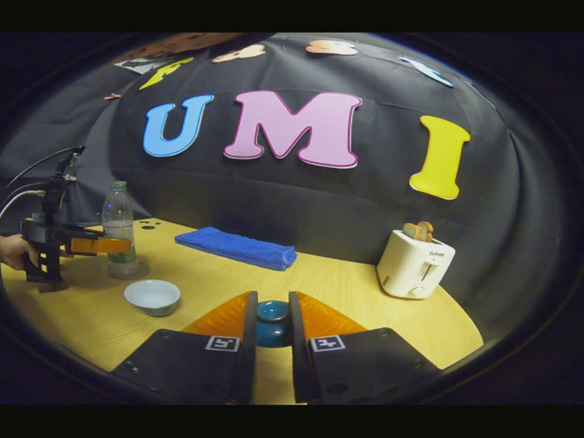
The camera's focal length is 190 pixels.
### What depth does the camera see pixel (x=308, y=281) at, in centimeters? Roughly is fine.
38

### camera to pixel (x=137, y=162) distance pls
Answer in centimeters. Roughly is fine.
51

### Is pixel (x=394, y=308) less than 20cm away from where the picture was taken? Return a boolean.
false

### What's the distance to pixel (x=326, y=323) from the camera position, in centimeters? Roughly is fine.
9

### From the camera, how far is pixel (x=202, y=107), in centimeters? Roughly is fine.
44

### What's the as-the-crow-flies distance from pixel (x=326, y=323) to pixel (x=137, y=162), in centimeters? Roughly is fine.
85

